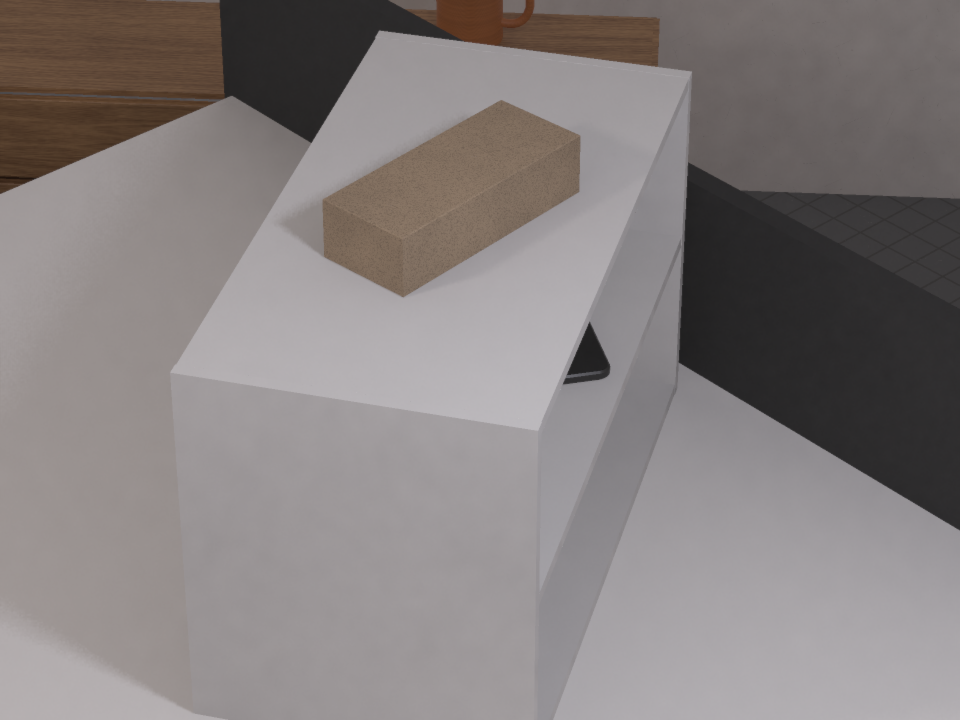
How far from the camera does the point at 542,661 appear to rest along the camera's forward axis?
7.364 feet

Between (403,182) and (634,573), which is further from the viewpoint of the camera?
(634,573)

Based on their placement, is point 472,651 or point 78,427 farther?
point 78,427

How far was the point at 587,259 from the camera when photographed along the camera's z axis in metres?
2.157

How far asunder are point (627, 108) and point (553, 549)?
389mm

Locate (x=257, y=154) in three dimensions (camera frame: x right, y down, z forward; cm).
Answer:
(-20.7, -19.1, 285.5)

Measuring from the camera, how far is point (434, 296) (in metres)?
2.118

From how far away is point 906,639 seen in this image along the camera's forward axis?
2281mm

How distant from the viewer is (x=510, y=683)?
2.116m

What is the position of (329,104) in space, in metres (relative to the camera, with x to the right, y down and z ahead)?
(-0.138, -0.235, 2.823)

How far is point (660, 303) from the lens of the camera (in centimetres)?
249.2

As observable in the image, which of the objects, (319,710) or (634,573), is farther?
(634,573)

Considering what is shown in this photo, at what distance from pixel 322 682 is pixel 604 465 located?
14.86 inches

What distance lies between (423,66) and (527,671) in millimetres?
527

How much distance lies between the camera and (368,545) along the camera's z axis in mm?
2080

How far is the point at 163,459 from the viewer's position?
2.464m

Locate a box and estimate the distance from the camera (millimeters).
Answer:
(451, 197), 2131 millimeters

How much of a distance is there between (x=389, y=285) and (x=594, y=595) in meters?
0.330
